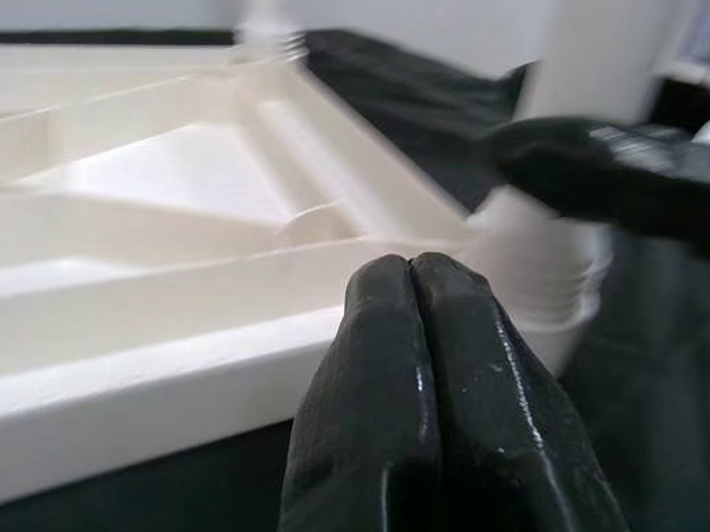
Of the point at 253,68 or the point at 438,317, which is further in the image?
the point at 253,68

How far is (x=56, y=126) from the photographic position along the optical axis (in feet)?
1.018

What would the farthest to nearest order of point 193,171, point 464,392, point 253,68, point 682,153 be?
point 253,68 > point 193,171 > point 682,153 > point 464,392

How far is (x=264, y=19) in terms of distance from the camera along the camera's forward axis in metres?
0.442

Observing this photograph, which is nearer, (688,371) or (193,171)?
(688,371)

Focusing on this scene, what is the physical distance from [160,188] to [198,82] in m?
0.123

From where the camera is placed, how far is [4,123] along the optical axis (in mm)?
291

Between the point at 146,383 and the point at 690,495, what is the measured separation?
0.178m

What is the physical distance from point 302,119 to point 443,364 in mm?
335

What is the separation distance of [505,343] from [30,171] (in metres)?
0.294

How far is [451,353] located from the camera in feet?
0.216

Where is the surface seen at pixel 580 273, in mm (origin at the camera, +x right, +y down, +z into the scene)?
(82, 3, 201)

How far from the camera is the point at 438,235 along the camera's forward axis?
233mm

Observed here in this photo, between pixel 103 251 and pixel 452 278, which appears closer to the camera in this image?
pixel 452 278

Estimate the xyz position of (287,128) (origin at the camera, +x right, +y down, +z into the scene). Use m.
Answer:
(-0.043, -0.088, 0.357)

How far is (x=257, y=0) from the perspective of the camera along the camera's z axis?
1.438ft

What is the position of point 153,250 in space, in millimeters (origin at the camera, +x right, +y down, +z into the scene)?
(-85, -7, 236)

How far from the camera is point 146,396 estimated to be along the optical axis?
163 millimetres

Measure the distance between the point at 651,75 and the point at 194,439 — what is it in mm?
182

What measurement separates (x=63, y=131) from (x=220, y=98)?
0.109 m

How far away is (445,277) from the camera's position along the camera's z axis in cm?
8.2

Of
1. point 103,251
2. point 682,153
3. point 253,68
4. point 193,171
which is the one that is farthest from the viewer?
point 253,68

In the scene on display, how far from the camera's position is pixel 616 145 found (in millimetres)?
161
